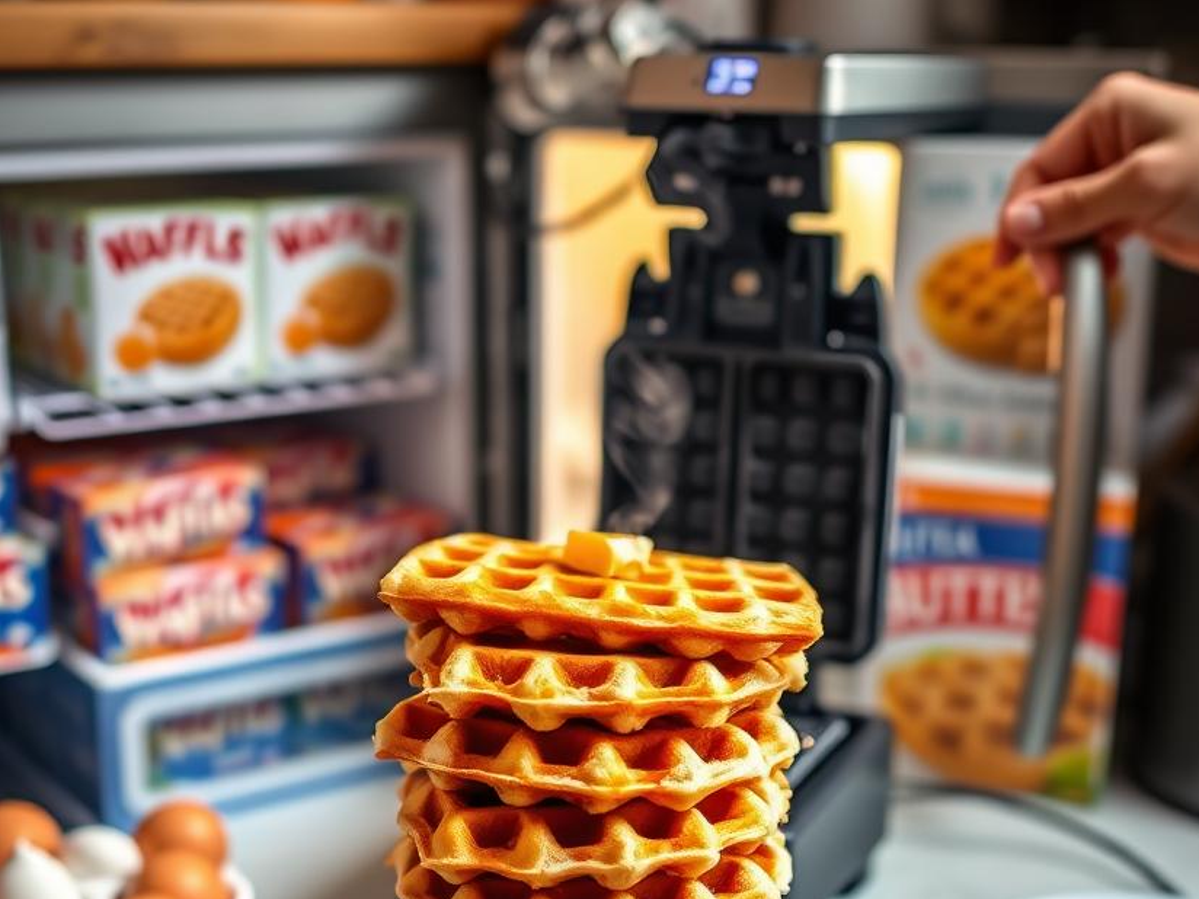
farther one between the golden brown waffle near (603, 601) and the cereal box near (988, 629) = cereal box
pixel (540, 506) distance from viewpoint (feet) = 4.8
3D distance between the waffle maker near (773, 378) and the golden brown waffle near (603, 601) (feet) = 1.0
